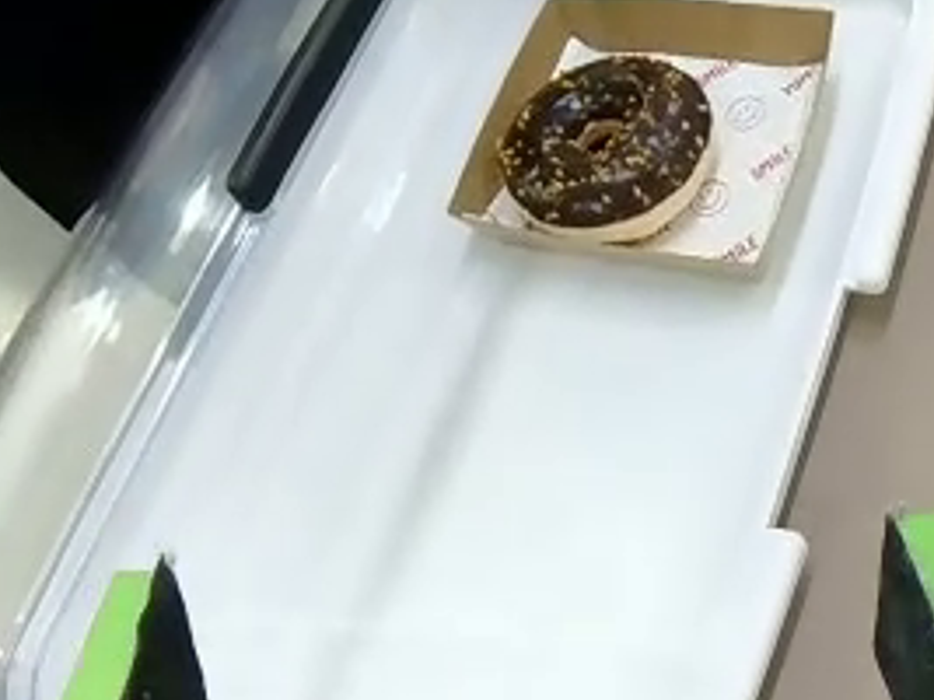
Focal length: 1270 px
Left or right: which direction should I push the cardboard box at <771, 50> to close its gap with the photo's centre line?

Left

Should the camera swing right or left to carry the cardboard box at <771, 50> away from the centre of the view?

Left

